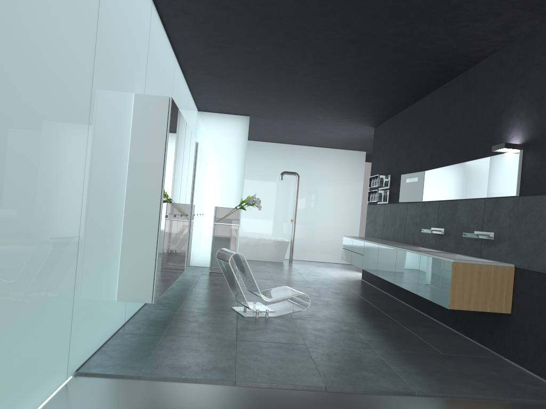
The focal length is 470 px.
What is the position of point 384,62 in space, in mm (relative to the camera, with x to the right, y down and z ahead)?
(1641, -2239, 6946)

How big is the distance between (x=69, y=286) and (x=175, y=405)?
1180 mm

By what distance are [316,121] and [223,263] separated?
19.8 feet

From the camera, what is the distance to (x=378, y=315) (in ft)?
24.0

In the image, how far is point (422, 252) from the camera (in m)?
6.22

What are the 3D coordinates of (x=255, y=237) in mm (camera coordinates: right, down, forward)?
(-547, 705, 14489)

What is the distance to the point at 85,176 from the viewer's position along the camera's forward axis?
3.69 metres

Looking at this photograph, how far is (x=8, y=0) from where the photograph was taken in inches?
91.7

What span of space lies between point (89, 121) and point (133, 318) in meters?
2.93

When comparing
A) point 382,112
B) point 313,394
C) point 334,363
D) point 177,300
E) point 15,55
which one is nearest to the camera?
point 15,55

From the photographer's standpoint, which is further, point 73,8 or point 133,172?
point 133,172

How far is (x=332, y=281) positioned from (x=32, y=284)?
8.50m

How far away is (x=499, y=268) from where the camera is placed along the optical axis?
5335 mm

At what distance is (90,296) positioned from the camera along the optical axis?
13.5 feet

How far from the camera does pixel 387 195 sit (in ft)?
33.3

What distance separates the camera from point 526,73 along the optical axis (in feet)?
18.0

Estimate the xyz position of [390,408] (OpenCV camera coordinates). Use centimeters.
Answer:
(92, 152, 369)

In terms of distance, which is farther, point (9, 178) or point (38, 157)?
point (38, 157)

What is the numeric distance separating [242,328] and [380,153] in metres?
6.67

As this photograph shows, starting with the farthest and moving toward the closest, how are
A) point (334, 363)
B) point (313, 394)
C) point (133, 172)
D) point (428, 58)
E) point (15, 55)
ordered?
point (428, 58) → point (133, 172) → point (334, 363) → point (313, 394) → point (15, 55)

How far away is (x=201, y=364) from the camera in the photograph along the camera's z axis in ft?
14.1

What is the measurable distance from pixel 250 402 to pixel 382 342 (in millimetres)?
2583

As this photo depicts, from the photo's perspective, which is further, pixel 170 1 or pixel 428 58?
pixel 428 58
